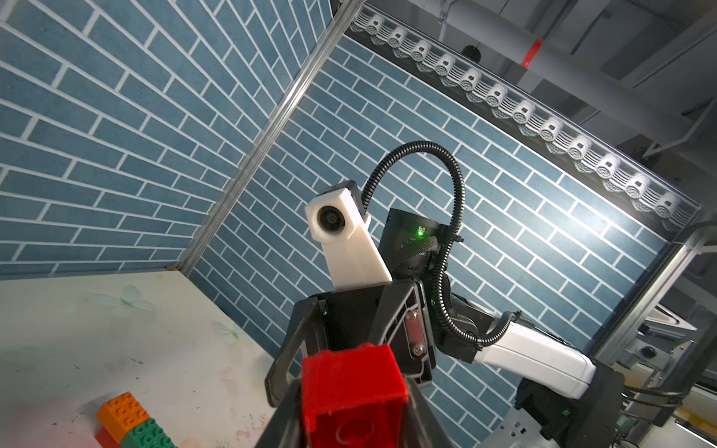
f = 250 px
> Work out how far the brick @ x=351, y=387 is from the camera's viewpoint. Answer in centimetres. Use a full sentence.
In this image, the depth of the brick @ x=351, y=387 is roughly 7.7cm.
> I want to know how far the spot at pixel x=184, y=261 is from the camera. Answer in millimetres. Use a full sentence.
From the lens, the spot at pixel x=184, y=261 is about 755mm away.
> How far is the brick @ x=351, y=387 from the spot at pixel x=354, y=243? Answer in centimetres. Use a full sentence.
As the crow flies, the brick @ x=351, y=387 to the spot at pixel x=354, y=243 is 10.6cm.
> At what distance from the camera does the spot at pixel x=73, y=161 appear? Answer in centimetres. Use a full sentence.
The camera is separated from the spot at pixel x=73, y=161 by 40.9cm.
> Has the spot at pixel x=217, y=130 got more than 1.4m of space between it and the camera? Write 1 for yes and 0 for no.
0
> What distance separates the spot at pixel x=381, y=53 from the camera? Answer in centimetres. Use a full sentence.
Seen from the camera, the spot at pixel x=381, y=53 lies at a depth of 70.9cm.
